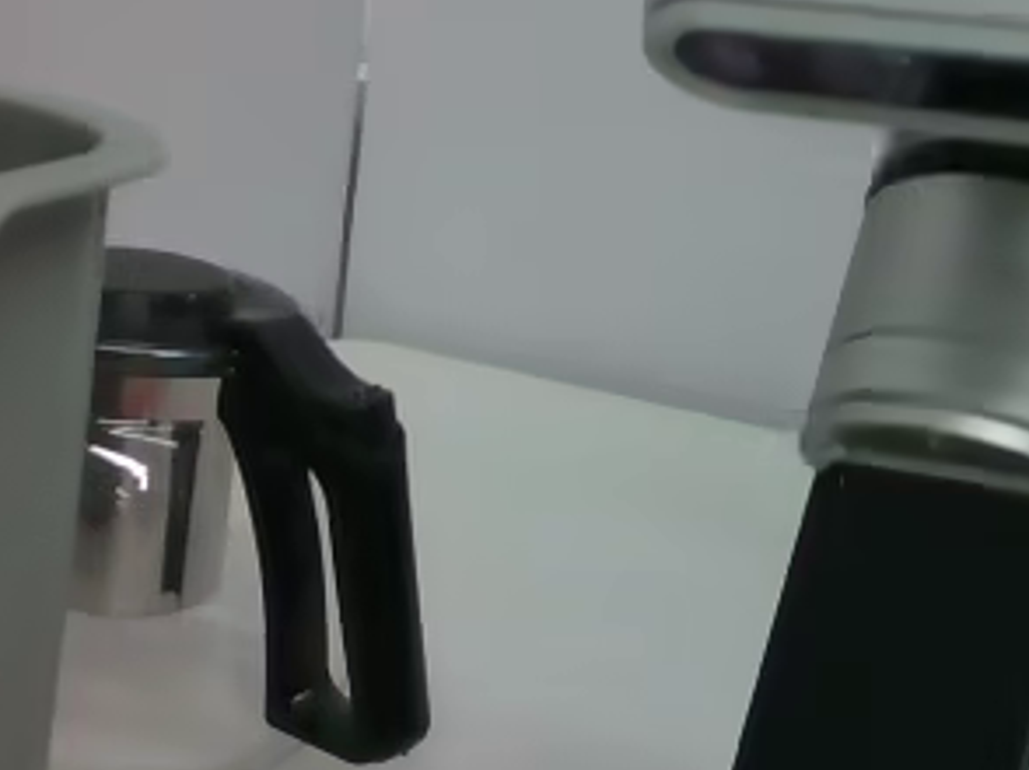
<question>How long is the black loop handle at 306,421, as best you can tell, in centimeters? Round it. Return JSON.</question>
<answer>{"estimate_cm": 11}</answer>
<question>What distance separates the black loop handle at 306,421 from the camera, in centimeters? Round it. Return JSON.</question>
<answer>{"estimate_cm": 50}</answer>
